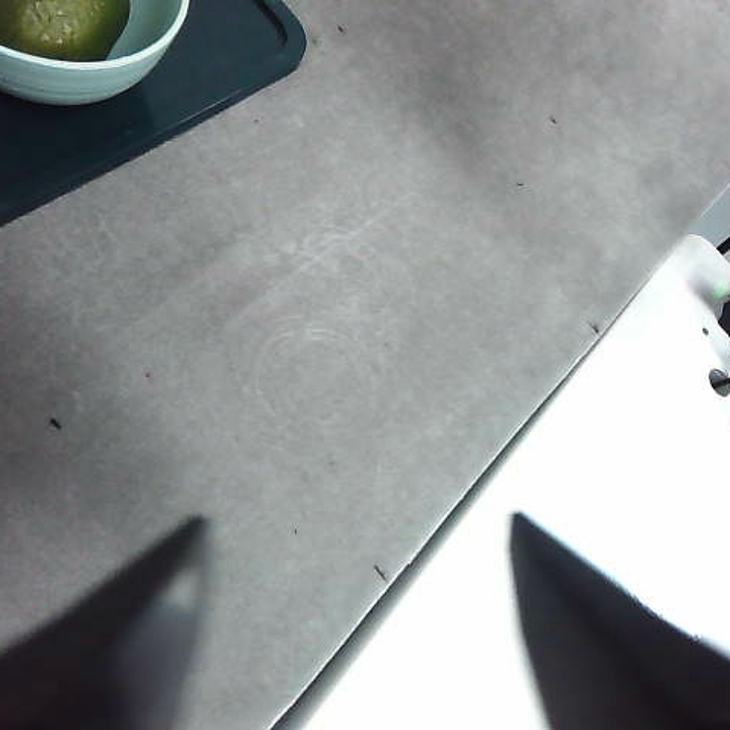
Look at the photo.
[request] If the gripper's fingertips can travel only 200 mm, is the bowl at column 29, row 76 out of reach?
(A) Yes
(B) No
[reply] (A) Yes
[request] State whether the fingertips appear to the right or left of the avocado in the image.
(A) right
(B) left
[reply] (A) right
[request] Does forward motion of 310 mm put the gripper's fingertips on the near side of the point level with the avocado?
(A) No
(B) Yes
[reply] (A) No
